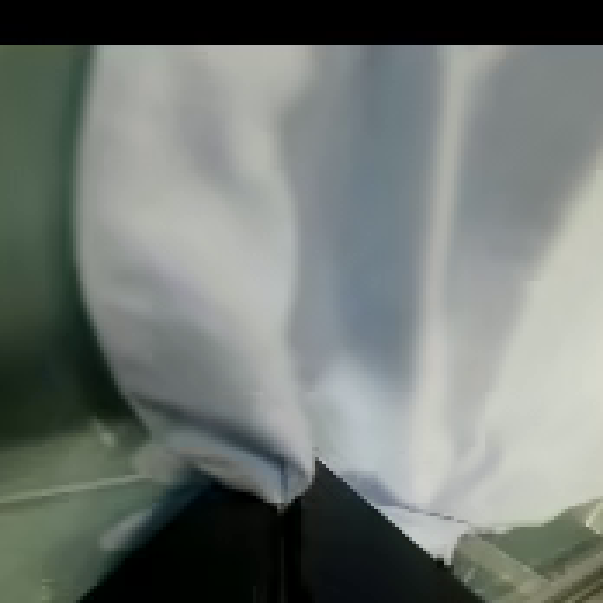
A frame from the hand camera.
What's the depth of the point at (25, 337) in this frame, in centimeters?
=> Around 12.8 cm.
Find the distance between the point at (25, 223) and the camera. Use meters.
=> Estimated at 0.118 m.
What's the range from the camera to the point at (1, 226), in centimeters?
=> Around 11.6 cm.
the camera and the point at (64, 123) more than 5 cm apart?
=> Yes.
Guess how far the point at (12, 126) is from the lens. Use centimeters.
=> It's roughly 10.9 cm from the lens.
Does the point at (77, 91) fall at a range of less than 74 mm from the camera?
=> No.
